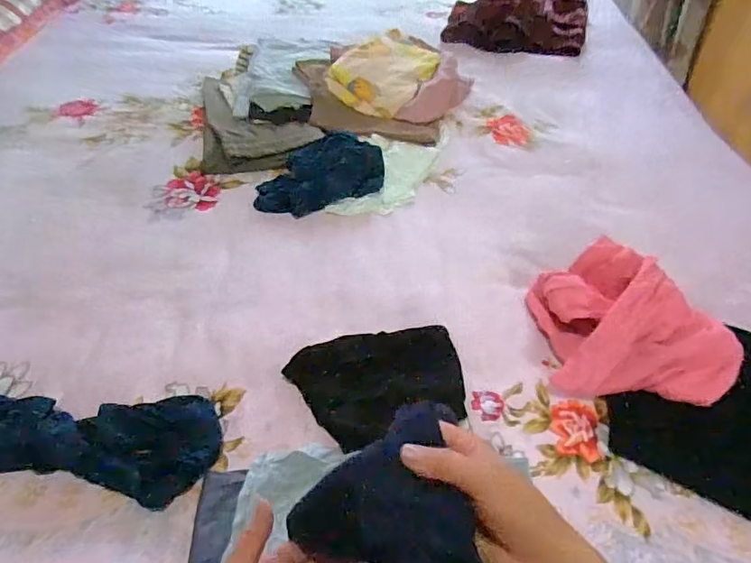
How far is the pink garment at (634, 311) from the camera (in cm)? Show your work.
Edge pixels: (539, 331), (732, 331)
Real size: about 26.6 cm
Size in the image = 732 - 539 = 193 px
Focal length: about 520 px
Distance = focal length * real size / size in the image = 520 * 26.6 / 193 = 71.7 cm
